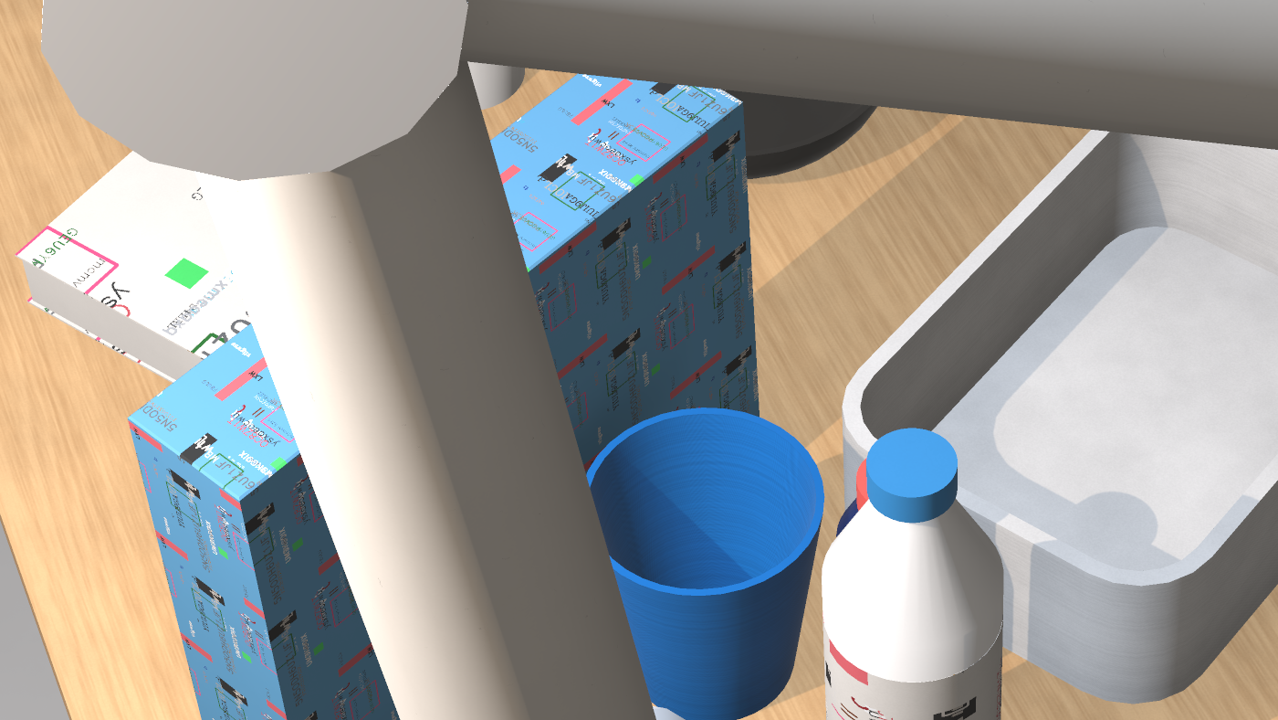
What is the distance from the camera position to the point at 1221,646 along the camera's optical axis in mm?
1386

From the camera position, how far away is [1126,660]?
135.6 centimetres

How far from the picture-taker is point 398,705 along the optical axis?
992 millimetres

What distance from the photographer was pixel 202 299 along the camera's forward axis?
4.934 ft

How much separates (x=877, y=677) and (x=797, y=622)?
0.376 ft

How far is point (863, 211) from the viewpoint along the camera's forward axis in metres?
1.556

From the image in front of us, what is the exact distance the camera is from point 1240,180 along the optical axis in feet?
4.889

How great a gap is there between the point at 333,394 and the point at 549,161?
0.450 meters

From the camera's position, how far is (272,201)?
2.710 feet

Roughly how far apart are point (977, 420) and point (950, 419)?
1.1cm

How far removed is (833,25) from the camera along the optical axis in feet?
2.676

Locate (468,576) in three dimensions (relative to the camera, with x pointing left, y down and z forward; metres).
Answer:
(0.043, 0.054, 0.925)

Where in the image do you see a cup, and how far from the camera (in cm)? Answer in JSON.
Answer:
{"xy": [710, 533], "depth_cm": 139.7}

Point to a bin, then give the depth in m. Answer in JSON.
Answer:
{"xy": [1109, 407], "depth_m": 1.470}

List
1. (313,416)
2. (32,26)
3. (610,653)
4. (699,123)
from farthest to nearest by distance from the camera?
(32,26) > (699,123) > (610,653) > (313,416)

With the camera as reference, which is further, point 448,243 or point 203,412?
point 203,412

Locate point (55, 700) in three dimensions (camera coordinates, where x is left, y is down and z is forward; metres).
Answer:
(0.388, 0.226, 2.443)

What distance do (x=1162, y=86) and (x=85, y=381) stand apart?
2.486ft
